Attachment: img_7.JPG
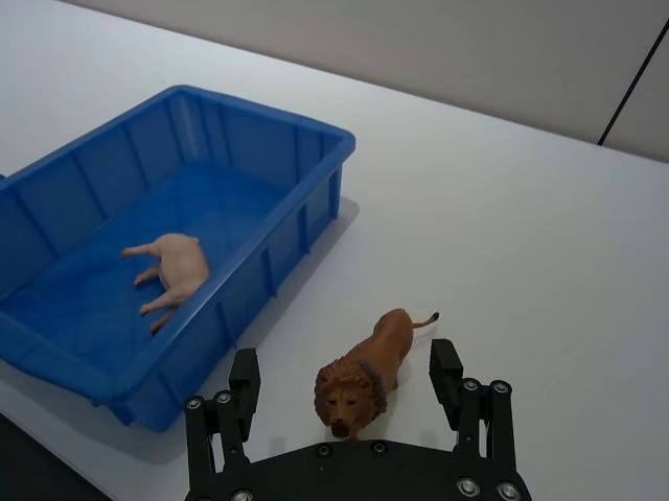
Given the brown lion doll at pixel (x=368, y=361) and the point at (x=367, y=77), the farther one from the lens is the point at (x=367, y=77).
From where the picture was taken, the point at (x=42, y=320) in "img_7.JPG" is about 269 millimetres away.
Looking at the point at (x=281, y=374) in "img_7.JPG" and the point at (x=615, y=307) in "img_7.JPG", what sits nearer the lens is the point at (x=281, y=374) in "img_7.JPG".
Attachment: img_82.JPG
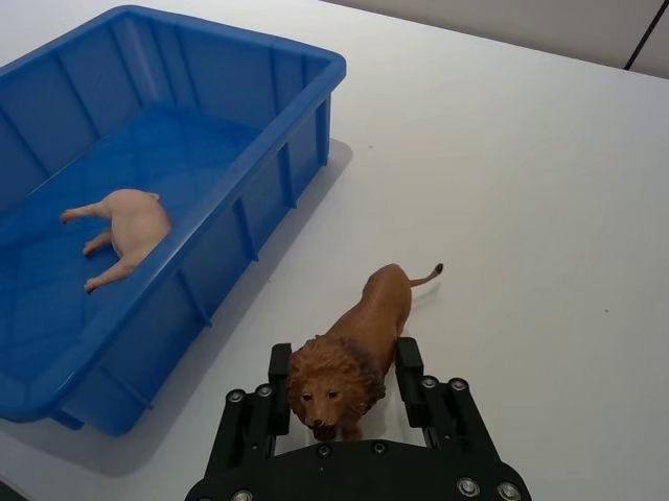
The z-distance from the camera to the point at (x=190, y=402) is 191 millimetres.
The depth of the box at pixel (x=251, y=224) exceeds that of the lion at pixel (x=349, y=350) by 70 millimetres.
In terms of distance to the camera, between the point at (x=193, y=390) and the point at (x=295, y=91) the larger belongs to the point at (x=295, y=91).
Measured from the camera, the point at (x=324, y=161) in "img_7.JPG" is 287 millimetres away.
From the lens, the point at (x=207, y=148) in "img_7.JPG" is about 388 millimetres away.
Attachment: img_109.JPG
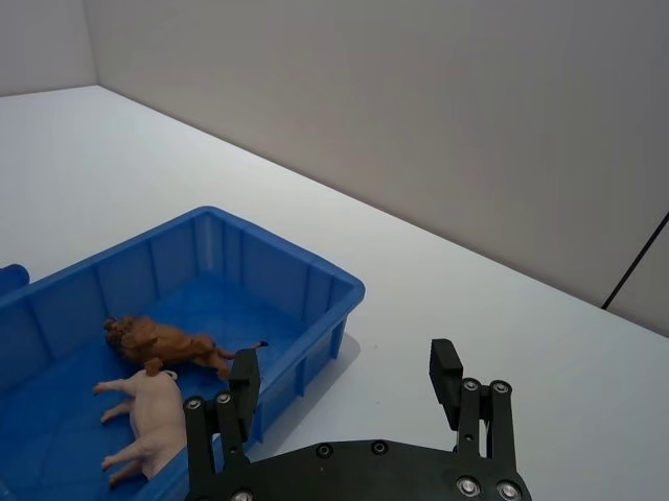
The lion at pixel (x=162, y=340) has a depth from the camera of 296 millimetres.
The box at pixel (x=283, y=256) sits 351 millimetres from the camera.
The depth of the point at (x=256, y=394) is 156 millimetres.
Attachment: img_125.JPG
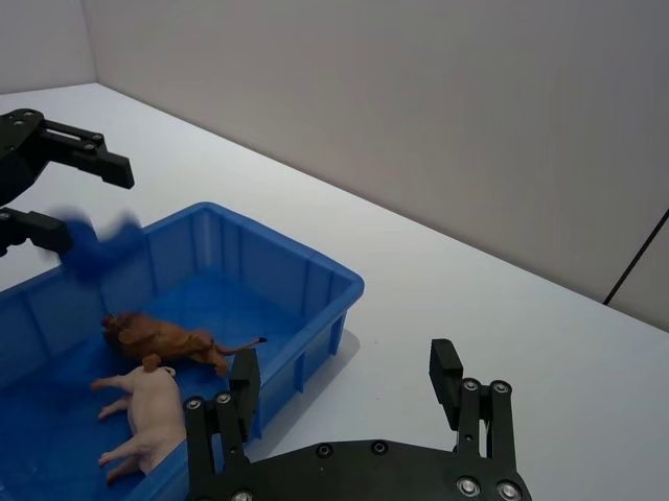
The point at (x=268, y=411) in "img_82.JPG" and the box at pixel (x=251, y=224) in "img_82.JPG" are 110 millimetres apart.
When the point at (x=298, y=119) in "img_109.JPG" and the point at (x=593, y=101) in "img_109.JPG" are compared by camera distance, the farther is the point at (x=298, y=119) in "img_109.JPG".
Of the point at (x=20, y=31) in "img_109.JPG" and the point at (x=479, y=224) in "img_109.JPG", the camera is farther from the point at (x=20, y=31) in "img_109.JPG".
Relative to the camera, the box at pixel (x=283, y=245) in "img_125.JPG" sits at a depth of 346 millimetres.
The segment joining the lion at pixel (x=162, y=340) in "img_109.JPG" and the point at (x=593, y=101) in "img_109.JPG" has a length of 434 millimetres.
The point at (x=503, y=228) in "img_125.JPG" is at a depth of 488 millimetres.
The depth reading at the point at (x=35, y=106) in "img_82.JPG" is 251 millimetres.
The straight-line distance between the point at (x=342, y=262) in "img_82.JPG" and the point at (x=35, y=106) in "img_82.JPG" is 212 millimetres.
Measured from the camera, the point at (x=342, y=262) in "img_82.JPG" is 241 millimetres away.
